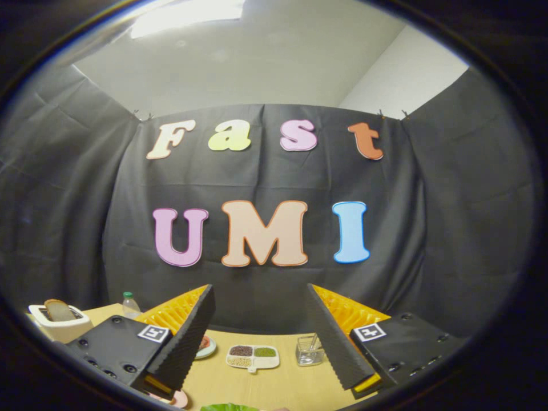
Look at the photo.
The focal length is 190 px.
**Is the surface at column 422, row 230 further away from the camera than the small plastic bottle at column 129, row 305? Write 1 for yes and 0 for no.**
1

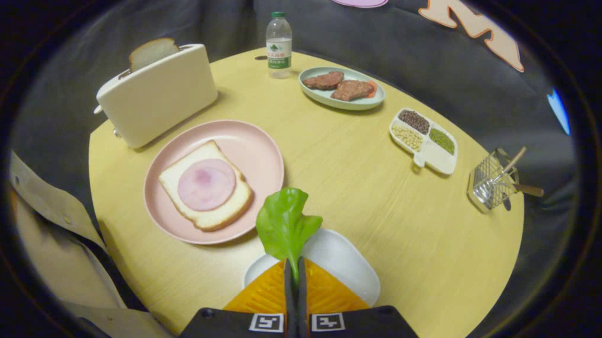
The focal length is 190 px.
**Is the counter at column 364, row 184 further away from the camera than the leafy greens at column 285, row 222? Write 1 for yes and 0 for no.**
1

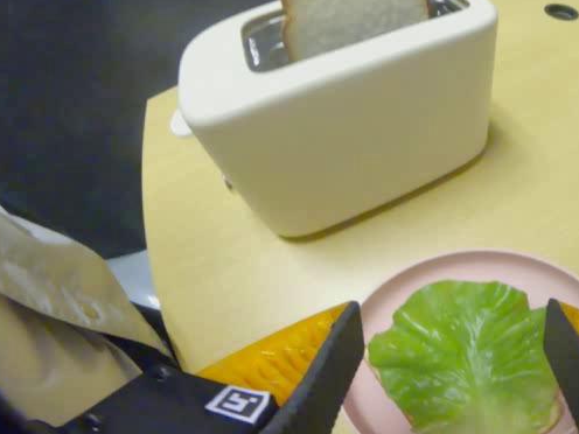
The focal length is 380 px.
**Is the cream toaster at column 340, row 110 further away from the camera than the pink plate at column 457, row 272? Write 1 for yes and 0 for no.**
0

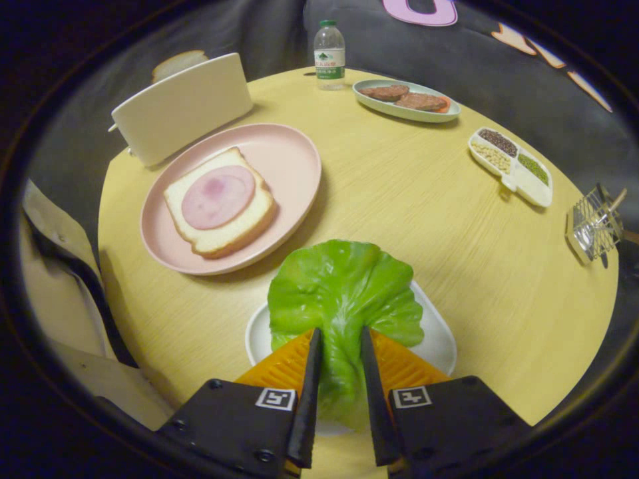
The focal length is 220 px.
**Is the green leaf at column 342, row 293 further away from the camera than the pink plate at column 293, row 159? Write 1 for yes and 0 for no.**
0

